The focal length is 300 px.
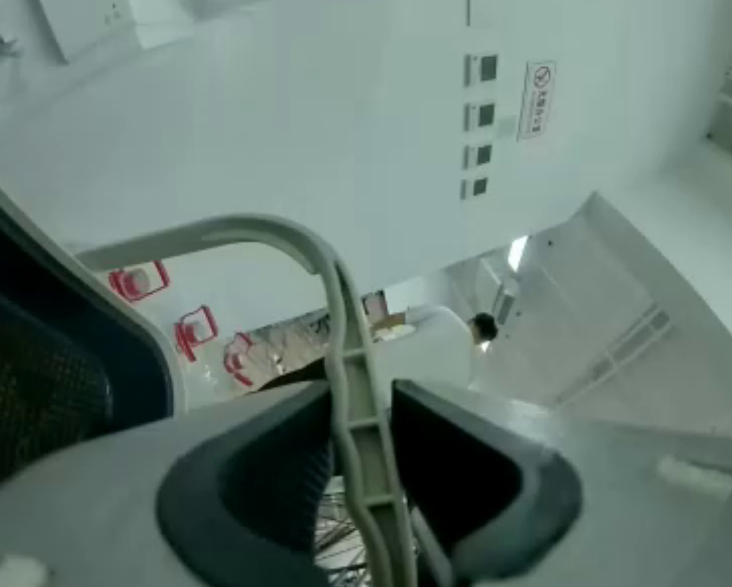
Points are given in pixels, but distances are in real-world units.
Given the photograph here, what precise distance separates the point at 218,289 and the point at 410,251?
668 millimetres

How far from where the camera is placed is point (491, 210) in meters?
1.00

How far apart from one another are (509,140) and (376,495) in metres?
0.95

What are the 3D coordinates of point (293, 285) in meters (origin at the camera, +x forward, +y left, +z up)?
(1.039, 0.250, 0.024)

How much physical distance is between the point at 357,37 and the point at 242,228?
59.6 cm

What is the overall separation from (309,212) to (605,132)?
3.581 ft

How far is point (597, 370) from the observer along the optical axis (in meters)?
2.85

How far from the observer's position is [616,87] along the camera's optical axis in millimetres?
686

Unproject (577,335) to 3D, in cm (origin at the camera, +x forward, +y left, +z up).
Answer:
(304.6, -232.6, -55.1)

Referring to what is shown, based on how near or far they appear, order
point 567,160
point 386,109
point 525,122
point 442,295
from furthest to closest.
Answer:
1. point 442,295
2. point 567,160
3. point 525,122
4. point 386,109

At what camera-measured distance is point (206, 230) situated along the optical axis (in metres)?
0.13

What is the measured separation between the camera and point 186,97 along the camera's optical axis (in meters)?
0.48

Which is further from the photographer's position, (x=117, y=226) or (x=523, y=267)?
(x=523, y=267)

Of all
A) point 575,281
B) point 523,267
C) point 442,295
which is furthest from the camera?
point 442,295

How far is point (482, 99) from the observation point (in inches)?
25.61

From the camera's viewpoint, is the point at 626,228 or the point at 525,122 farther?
the point at 626,228

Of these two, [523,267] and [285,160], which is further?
[523,267]

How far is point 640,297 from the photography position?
6.902ft

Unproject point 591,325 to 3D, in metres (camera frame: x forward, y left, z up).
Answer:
(2.787, -2.314, -0.420)

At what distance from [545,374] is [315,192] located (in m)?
4.19

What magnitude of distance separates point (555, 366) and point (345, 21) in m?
4.24

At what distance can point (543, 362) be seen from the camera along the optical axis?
377.9cm

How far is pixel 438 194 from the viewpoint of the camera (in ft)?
2.89
